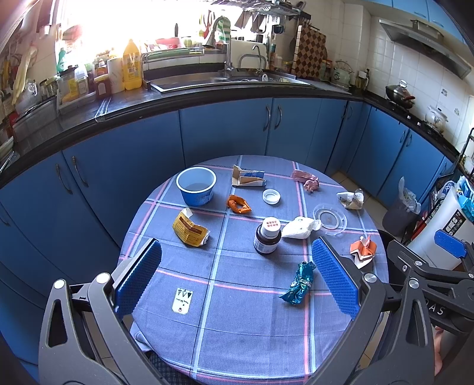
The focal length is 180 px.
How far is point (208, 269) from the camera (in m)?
0.290
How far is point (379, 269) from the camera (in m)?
0.278
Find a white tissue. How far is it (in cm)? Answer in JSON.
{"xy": [300, 227], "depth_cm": 33.7}
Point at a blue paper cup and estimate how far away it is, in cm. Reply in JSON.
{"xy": [196, 182], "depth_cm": 42.0}
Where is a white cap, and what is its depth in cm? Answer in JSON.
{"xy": [270, 226], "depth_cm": 28.2}
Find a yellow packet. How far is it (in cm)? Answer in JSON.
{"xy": [193, 234], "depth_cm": 31.8}
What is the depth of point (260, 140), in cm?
74.2
